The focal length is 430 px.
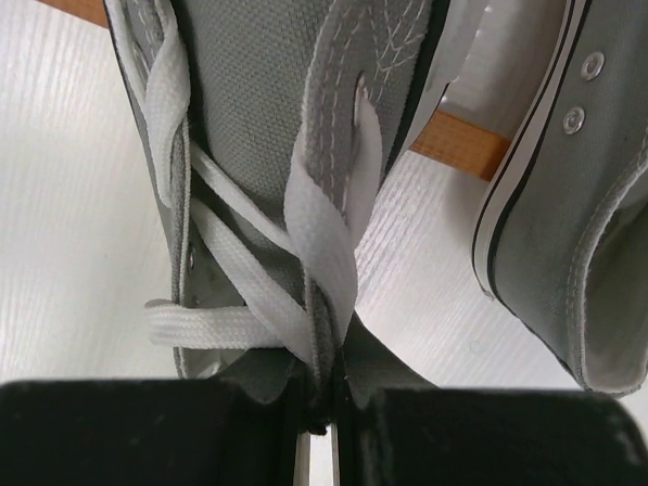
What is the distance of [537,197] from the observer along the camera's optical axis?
0.495 ft

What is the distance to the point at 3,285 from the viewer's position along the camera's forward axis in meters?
0.243

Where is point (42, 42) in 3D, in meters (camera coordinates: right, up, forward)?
(-0.128, 0.091, 0.194)

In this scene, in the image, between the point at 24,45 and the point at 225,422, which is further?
the point at 24,45

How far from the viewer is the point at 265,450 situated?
0.044 metres

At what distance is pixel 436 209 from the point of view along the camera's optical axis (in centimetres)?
21.7

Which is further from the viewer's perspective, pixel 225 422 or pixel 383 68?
pixel 383 68

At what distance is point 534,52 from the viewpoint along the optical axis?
0.186 meters

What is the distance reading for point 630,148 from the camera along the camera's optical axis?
12.1 cm

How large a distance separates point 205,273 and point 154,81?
43 millimetres

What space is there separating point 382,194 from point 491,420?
18.7 centimetres

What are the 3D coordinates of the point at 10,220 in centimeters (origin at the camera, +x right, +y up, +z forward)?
(-16.7, 1.2, 22.8)

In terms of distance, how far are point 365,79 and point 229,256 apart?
1.77 inches

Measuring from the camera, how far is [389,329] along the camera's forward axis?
0.244 m

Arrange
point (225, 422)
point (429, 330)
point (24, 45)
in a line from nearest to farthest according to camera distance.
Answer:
point (225, 422) < point (24, 45) < point (429, 330)

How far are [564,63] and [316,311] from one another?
0.457 ft

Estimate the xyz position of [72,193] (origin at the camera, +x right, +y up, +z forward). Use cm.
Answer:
(-13.0, 2.6, 22.1)

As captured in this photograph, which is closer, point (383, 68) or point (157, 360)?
point (383, 68)

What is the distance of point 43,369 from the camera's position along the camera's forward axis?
26.4 cm

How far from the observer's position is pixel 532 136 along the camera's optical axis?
0.166 meters

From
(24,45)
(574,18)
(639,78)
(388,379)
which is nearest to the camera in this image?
(388,379)

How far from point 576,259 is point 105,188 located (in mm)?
214

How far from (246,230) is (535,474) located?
7.3 centimetres
